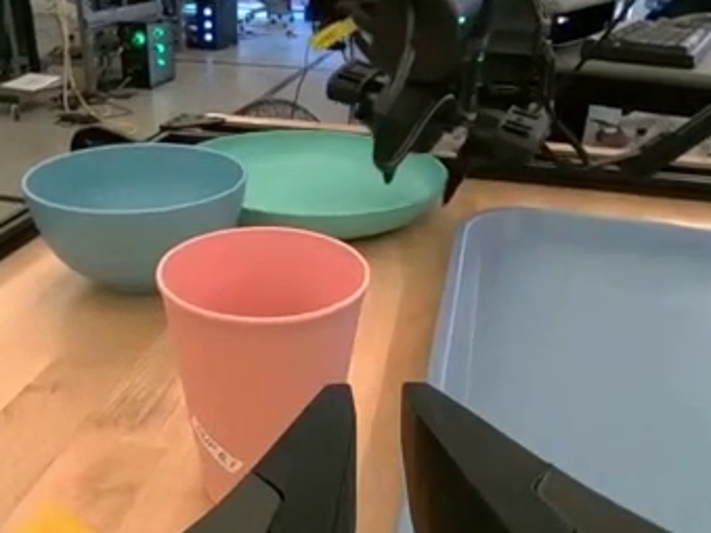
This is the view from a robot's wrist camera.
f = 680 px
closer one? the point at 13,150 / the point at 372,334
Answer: point at 372,334
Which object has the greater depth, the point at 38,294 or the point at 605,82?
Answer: point at 605,82
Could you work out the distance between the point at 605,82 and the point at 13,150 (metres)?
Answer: 3.095
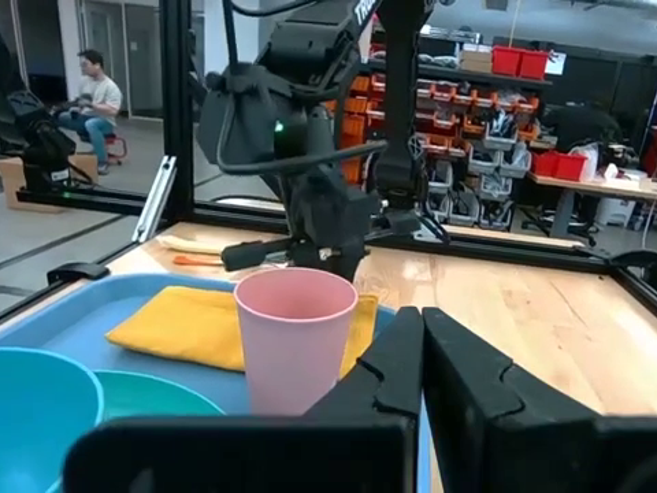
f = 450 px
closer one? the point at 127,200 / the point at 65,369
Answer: point at 65,369
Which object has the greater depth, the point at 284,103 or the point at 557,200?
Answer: point at 557,200
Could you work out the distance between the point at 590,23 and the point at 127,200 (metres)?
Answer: 4.155
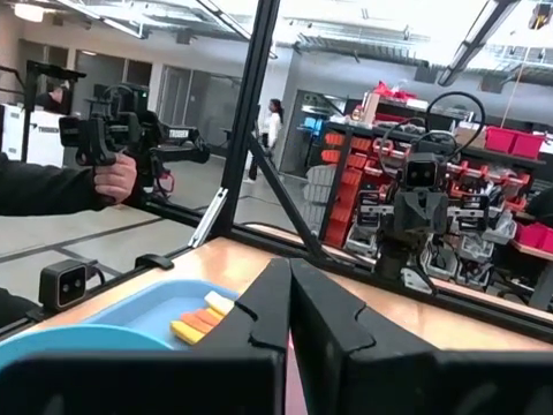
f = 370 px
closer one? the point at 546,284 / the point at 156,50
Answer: point at 546,284
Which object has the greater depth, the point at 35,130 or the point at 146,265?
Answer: point at 35,130
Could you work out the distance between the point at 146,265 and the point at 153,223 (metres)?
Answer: 2.584
